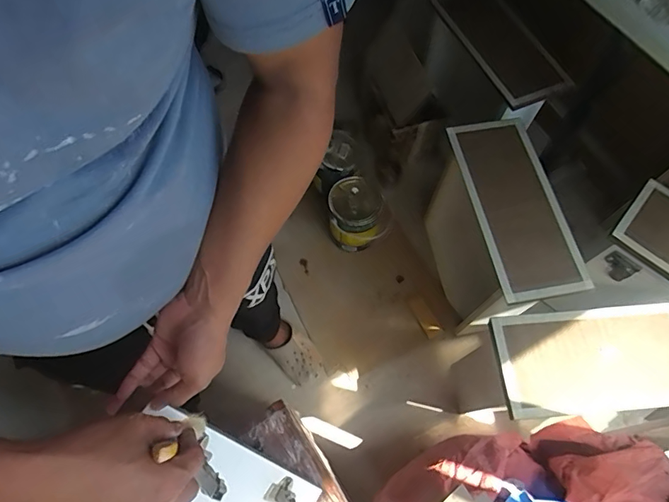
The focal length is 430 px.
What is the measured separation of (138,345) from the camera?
692mm

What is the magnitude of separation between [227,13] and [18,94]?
121 millimetres

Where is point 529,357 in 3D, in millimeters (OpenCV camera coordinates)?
(391, 213, 872)

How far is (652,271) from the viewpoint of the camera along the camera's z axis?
38.64 inches

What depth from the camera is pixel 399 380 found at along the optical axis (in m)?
1.303

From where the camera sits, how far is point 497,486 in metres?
0.873

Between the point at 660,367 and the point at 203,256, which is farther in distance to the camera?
the point at 660,367

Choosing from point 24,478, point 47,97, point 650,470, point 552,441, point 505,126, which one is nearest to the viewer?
point 47,97

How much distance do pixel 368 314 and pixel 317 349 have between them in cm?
19.7

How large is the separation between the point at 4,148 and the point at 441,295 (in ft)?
4.232

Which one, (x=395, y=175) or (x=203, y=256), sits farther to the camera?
(x=395, y=175)

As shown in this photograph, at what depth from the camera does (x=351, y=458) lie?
1226 mm

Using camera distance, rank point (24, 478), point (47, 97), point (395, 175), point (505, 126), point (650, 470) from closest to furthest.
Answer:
1. point (47, 97)
2. point (24, 478)
3. point (650, 470)
4. point (505, 126)
5. point (395, 175)

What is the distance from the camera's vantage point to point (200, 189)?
1.228ft

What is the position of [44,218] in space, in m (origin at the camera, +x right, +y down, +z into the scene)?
(-0.178, -0.020, 0.267)

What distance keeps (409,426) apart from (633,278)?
0.706 m

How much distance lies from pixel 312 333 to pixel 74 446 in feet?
3.496

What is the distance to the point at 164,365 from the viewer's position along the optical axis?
1.521 ft

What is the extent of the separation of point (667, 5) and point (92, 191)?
93.5cm

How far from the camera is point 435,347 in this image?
1331 millimetres

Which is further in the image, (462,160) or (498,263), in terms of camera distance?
(462,160)

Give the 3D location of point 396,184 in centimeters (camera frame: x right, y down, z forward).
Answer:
(21.9, -23.6, 153.6)

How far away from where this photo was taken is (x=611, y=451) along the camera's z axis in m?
0.865
